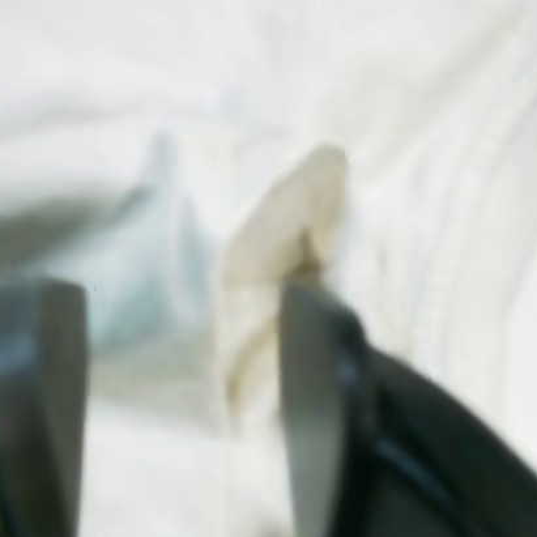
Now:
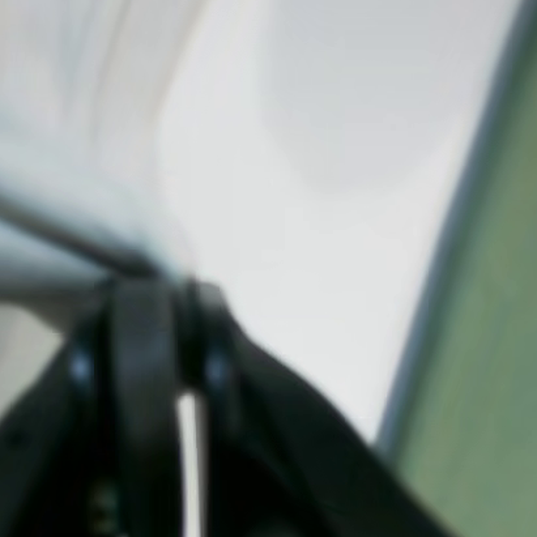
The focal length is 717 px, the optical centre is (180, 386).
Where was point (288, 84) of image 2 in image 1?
[512, 393]
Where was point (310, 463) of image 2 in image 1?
on the gripper
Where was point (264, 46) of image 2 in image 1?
[482, 358]
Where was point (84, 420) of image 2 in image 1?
on the gripper
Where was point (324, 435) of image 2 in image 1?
on the gripper
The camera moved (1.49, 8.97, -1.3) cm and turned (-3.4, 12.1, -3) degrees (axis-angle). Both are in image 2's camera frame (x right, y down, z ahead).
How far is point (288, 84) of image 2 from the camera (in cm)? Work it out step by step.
Match in image 1: (512, 393)
Lens distortion: small
Without the rotation = (512, 393) rotated by (3.4, -12.1, 3) degrees = (343, 364)
Shift in y = 364 - 84 = 280 px
Pixels from centre = 364 - 386 = -22 px
Depth = (focal length · move down - pixels from centre · move ahead) / shift = (717 · 8.97 - (-22) · (-1.3)) / 280 = (6431.49 - 28.6) / 280 = 6402.89 / 280 = 22.9 cm
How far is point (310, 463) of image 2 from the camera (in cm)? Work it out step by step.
Match in image 1: it moves with the camera, so can't triangulate
Estimated depth ≈ 8.0 cm
